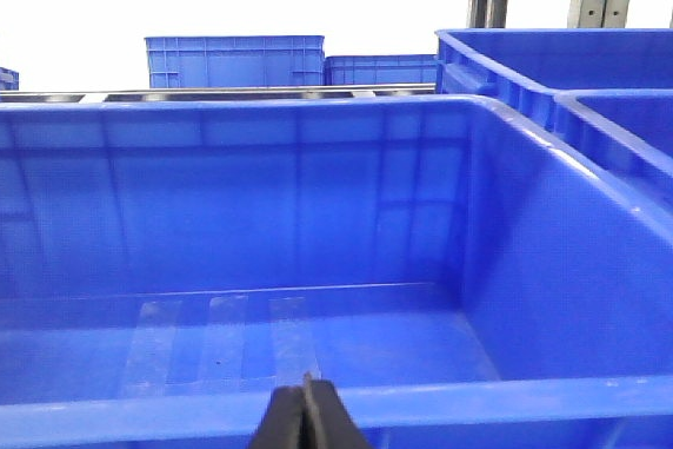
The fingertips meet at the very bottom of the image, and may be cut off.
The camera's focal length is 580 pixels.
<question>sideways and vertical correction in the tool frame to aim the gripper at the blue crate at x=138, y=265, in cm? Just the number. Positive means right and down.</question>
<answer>[-13.2, 9.2]</answer>
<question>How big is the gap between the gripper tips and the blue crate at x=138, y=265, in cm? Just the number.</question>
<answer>38.2</answer>
